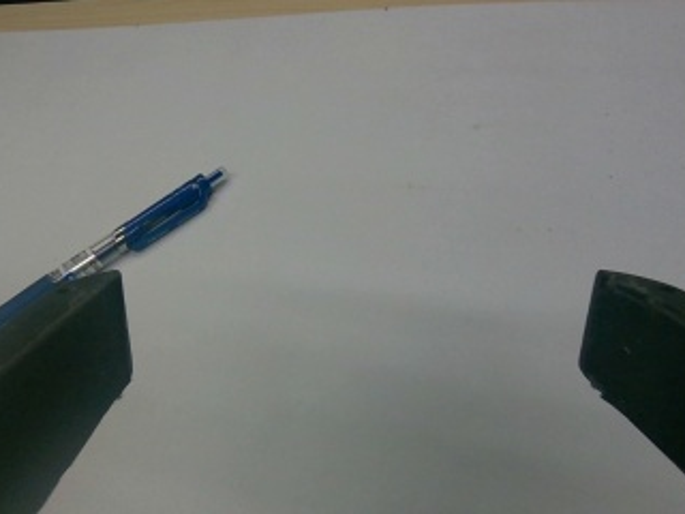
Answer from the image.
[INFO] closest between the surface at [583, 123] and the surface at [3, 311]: the surface at [3, 311]
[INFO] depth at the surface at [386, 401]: 16 cm
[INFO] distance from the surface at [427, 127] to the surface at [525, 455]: 16 cm
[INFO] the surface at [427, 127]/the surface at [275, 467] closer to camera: the surface at [275, 467]
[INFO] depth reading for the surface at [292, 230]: 21 cm
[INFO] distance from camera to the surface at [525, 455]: 15 cm
